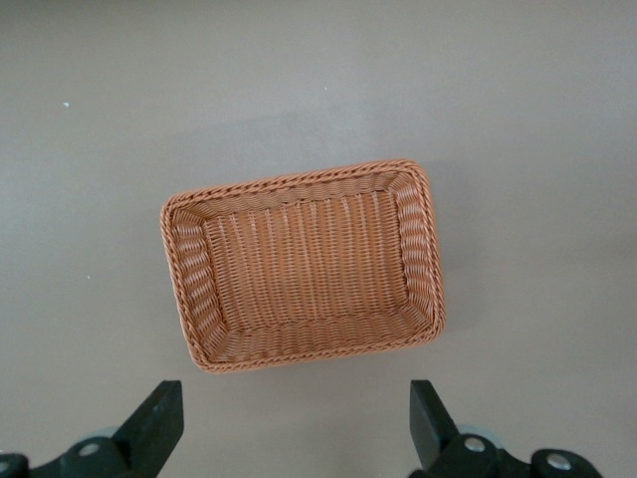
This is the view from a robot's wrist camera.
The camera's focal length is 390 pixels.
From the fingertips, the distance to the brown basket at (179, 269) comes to 38 centimeters.
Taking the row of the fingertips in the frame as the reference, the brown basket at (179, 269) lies above it.
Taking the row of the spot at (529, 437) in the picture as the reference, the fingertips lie above it.
